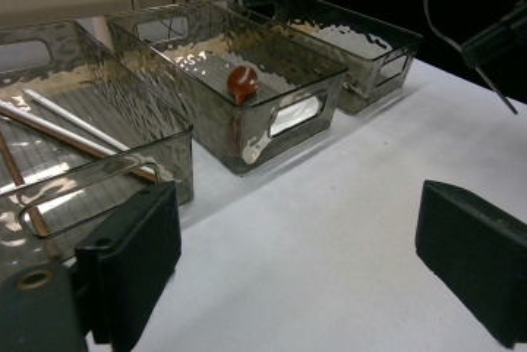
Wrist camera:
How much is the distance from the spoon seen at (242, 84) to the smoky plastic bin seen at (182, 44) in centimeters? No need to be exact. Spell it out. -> fourteen centimetres
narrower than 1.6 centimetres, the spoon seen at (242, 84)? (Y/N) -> N
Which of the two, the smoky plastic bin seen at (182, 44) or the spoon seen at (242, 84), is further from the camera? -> the smoky plastic bin
